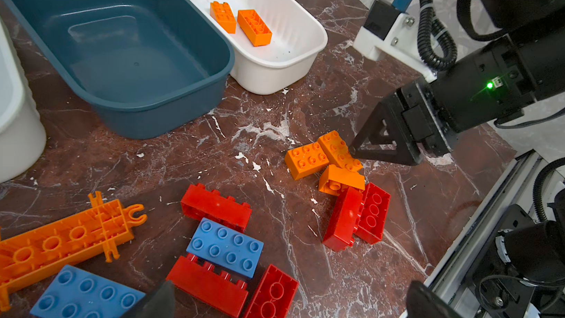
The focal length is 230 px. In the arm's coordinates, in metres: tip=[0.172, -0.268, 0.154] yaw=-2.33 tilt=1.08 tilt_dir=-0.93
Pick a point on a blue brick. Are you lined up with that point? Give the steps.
Blue brick: pixel (84, 301)
Where the gripper would land, going straight down: (242, 315)
Error right in the picture ~ -0.115 m
Error up in the picture ~ 0.008 m
Picture right, in the arm's axes = (cos(yaw), sin(yaw)) = (cos(-2.33), sin(-2.33)) = (-0.688, -0.725)
Picture up, in the arm's axes = (-sin(yaw), cos(yaw)) = (0.725, -0.688)
Move = error right * picture right + error up * picture up = -0.115 * (-0.688, -0.725) + 0.008 * (0.725, -0.688) = (0.085, 0.078) m
Target = tip + move = (0.172, -0.268) + (0.085, 0.078) = (0.257, -0.190) m
Length of the move = sqrt(0.085**2 + 0.078**2) = 0.115 m
Lined up (within 0.02 m)? 0.115 >= 0.02, so no
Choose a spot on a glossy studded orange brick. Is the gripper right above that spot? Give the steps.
Glossy studded orange brick: pixel (305, 159)
Where the gripper would land, going straight down: (242, 315)
Error right in the picture ~ 0.063 m
Error up in the picture ~ 0.158 m
Picture right, in the arm's axes = (cos(yaw), sin(yaw)) = (cos(-2.33), sin(-2.33)) = (-0.688, -0.725)
Picture up, in the arm's axes = (-sin(yaw), cos(yaw)) = (0.725, -0.688)
Move = error right * picture right + error up * picture up = 0.063 * (-0.688, -0.725) + 0.158 * (0.725, -0.688) = (0.071, -0.154) m
Target = tip + move = (0.172, -0.268) + (0.071, -0.154) = (0.243, -0.422) m
Length of the move = sqrt(0.071**2 + (-0.154)**2) = 0.170 m
Lined up (within 0.02 m)? 0.170 >= 0.02, so no
